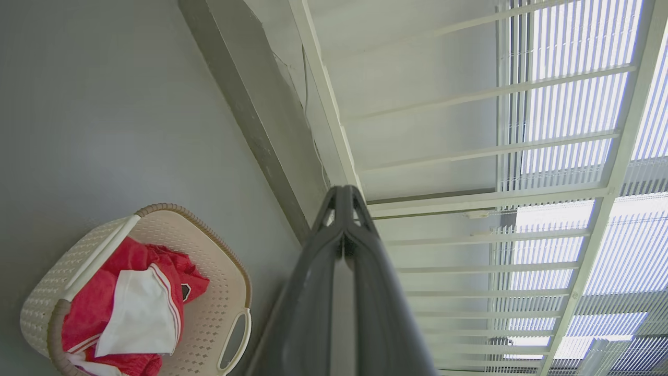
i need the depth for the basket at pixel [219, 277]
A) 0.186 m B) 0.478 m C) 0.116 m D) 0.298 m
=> B) 0.478 m
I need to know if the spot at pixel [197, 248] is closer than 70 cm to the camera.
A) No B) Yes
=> B) Yes
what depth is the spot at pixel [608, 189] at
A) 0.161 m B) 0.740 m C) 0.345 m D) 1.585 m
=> B) 0.740 m
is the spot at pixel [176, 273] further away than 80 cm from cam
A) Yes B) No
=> B) No
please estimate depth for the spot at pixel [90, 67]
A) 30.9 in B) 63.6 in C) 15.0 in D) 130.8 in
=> C) 15.0 in
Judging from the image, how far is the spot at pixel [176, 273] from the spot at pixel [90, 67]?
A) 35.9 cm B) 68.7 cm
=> A) 35.9 cm
